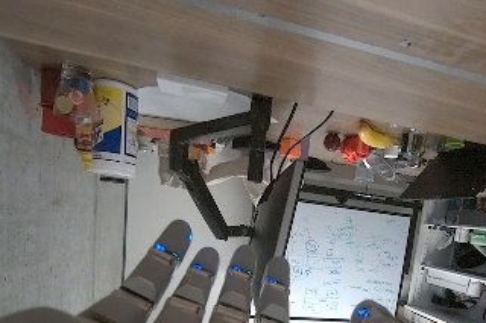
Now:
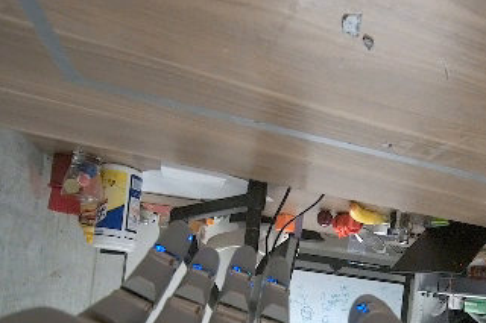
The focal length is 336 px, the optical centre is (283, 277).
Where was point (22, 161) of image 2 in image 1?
[8, 75]
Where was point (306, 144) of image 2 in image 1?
[315, 45]
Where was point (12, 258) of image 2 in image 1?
[12, 183]
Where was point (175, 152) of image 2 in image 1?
[172, 59]
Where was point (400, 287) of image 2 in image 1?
[406, 220]
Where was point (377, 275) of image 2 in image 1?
[383, 207]
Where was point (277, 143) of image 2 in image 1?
[283, 44]
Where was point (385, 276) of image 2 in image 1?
[391, 209]
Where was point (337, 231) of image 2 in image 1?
[345, 156]
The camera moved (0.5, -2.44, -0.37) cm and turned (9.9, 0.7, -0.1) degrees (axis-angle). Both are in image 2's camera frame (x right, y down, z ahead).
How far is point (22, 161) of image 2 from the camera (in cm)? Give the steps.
Same point in image 1: (8, 75)
Lens distortion: small, but non-square pixels can throw off triangulation
Depth by eye ≈ 77.8 cm
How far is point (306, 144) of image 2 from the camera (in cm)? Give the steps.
Same point in image 1: (315, 45)
Lens distortion: small, but non-square pixels can throw off triangulation
Depth by eye ≈ 51.2 cm
